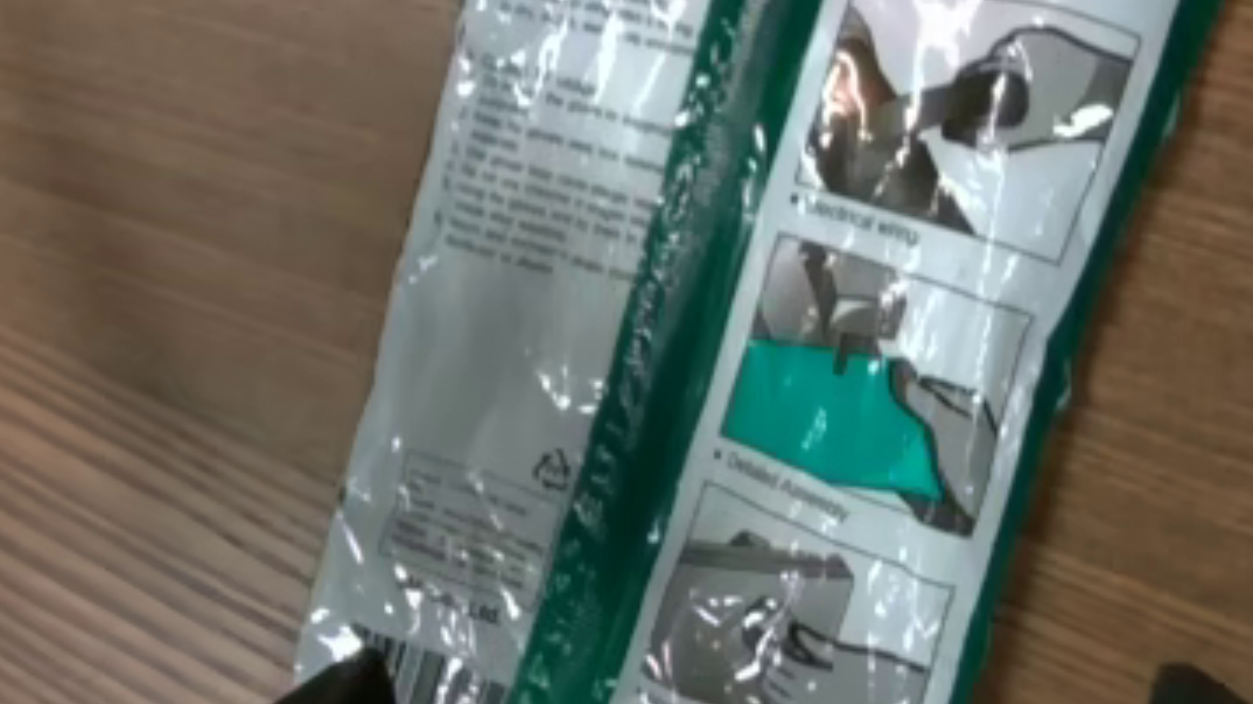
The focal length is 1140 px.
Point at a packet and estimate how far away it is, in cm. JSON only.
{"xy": [687, 656], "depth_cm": 20.6}
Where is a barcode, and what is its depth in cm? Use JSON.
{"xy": [446, 702], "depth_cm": 22.3}
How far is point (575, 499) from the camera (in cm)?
21.5
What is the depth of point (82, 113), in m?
0.27
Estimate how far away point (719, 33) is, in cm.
20.3
